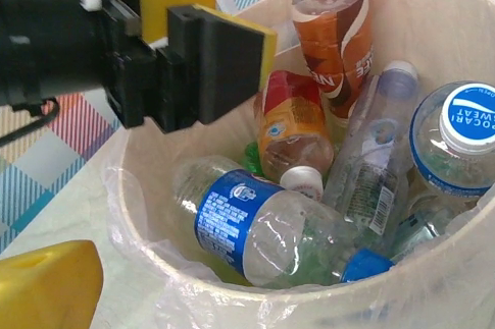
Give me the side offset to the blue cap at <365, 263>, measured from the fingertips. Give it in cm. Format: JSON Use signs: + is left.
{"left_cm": -3.4}

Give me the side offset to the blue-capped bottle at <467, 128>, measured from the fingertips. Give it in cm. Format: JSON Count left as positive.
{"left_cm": -7.9}

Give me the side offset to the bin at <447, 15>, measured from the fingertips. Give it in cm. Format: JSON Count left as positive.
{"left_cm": -11.2}

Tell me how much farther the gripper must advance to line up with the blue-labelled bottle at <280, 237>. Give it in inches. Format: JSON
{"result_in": 3.5}

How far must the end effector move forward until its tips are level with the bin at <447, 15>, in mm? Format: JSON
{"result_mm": 228}

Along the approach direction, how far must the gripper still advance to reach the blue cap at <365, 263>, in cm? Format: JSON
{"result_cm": 7.5}

